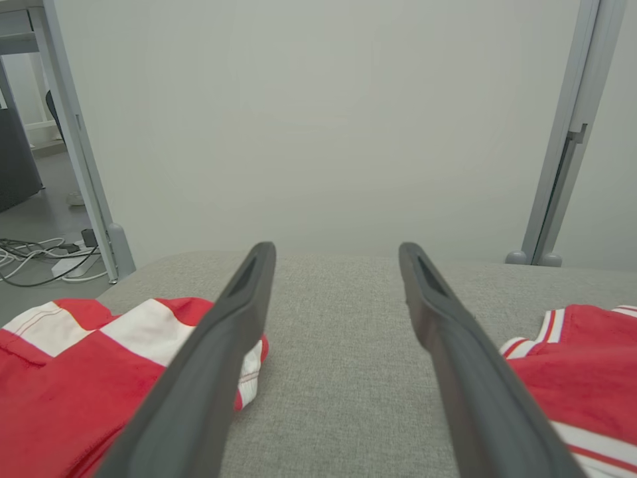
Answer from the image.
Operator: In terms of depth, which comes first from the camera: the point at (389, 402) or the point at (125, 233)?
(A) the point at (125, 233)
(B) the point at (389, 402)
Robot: B
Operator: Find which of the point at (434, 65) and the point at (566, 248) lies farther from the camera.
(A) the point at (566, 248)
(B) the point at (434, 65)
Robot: A
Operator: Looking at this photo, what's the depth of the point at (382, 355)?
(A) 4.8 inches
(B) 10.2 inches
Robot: B
